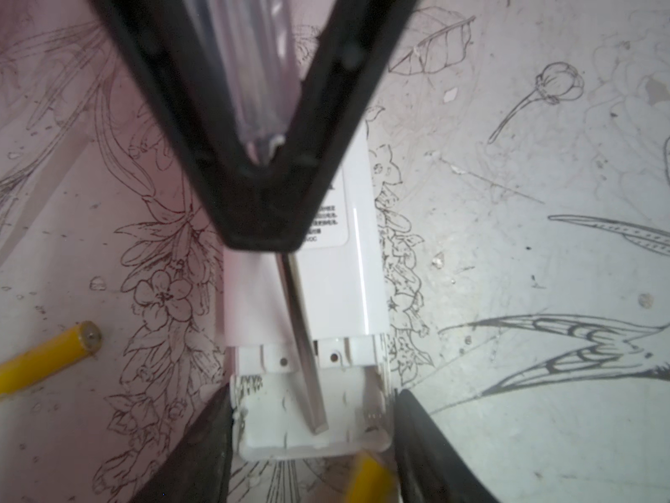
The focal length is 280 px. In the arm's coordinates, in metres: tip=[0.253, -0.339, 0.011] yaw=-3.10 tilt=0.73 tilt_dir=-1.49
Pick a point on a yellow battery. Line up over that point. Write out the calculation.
Yellow battery: at (79, 341)
Going straight down, the gripper lands at: (310, 409)
Offset right in the picture ≈ -0.078 m
Offset up in the picture ≈ 0.020 m
Picture right, in the arm's axes = (cos(yaw), sin(yaw)) = (cos(-3.10), sin(-3.10)) = (-0.999, -0.042)
Picture up, in the arm's axes = (-sin(yaw), cos(yaw)) = (0.042, -0.999)
Move = offset right × picture right + offset up × picture up = -0.078 × (-0.999, -0.042) + 0.020 × (0.042, -0.999) = (0.079, -0.017) m
Goal = tip + move = (0.253, -0.339) + (0.079, -0.017) = (0.332, -0.356) m
Distance to move = √(0.079² + (-0.017)²) = 0.081 m
Lined up before the move (within 0.02 m)? 0.081 ≥ 0.02, so no
